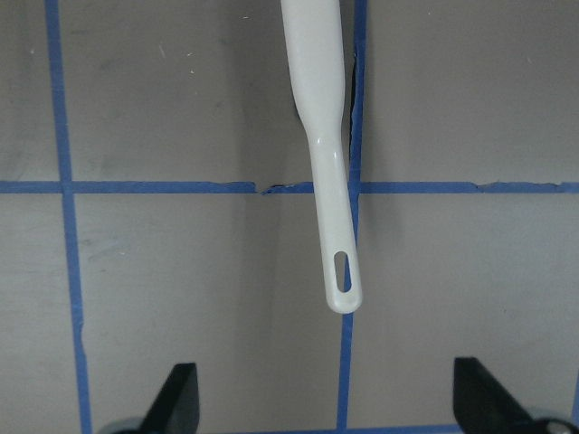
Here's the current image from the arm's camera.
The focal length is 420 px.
fingertip advance needed to reach the brush handle (cm) = 14.1
Wrist camera up/down from the tool axis toward the brush handle = up
